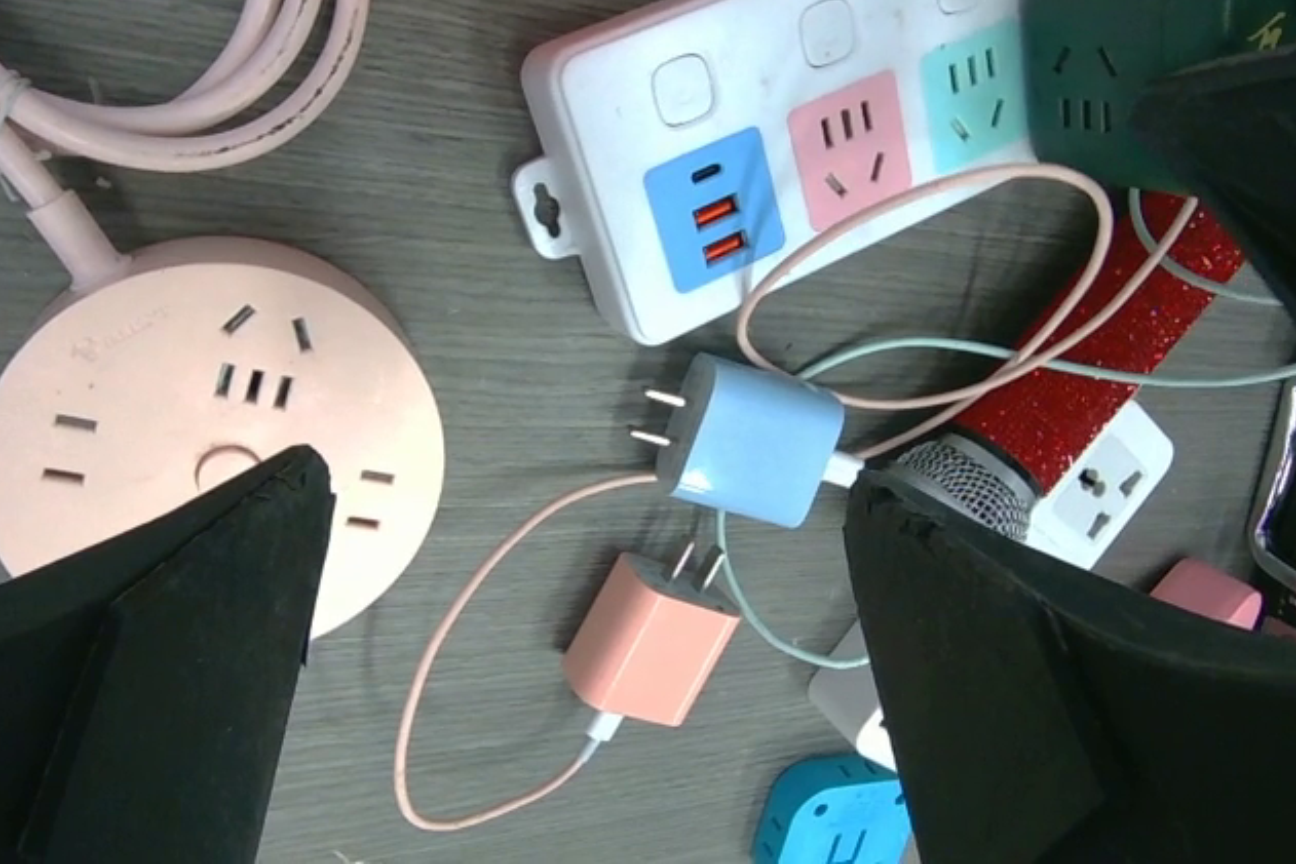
A grasp on the light blue plug near (756, 423) requires a jaw opening of about 5 cm.
Measured point to point, the light blue plug near (756, 423) and the white power strip near (810, 85) are 9 cm apart.
